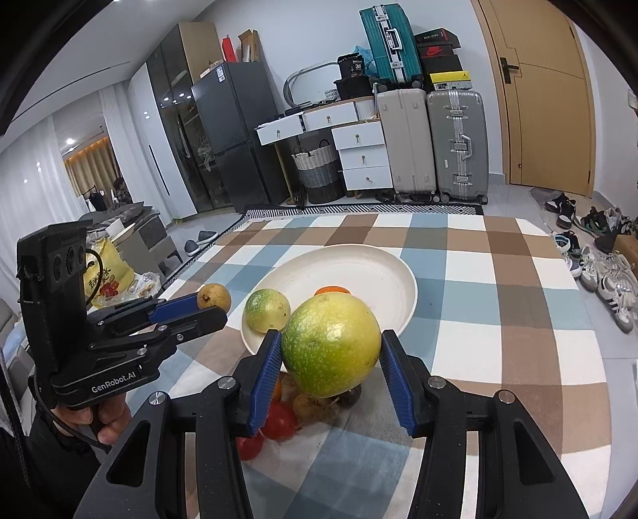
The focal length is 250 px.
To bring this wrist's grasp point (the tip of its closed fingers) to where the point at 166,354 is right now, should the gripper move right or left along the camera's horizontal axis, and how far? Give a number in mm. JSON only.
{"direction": "left", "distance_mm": 100}

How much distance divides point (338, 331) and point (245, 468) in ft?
0.58

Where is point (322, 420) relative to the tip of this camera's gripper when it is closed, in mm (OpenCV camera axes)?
(-8, 93, 63)

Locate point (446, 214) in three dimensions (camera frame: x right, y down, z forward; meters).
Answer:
(0.223, -0.118, 0.427)

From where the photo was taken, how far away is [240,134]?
187.4 cm

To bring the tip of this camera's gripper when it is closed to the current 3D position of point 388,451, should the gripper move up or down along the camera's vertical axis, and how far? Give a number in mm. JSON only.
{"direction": "down", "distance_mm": 104}

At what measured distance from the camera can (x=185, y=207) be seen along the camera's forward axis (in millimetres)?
3043

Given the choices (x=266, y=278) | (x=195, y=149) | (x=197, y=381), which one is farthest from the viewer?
(x=195, y=149)

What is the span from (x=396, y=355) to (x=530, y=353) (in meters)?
0.20

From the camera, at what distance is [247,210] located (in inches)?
97.03

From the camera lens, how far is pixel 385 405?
0.19m

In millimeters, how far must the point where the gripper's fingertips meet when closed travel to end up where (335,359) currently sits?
25

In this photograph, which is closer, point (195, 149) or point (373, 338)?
point (373, 338)

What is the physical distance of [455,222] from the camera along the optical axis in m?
0.40

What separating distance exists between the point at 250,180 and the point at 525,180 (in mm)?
2600

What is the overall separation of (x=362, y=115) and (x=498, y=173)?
1296 mm

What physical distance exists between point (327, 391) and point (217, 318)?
92mm

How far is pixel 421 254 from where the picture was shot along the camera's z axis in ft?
1.15

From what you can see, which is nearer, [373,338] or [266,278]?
[373,338]

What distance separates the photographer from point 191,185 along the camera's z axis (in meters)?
2.76

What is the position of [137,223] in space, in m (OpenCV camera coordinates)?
(-1.463, -0.395, 1.391)

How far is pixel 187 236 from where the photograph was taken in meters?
2.57

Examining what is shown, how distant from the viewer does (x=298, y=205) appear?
2.20 m

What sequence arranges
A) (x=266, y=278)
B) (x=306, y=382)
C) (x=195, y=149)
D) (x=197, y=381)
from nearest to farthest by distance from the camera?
(x=306, y=382), (x=197, y=381), (x=266, y=278), (x=195, y=149)

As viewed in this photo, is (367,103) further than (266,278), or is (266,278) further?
(367,103)

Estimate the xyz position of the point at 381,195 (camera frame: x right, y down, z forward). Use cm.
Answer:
(39.7, -63.9, 184.4)

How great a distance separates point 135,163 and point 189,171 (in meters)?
1.16
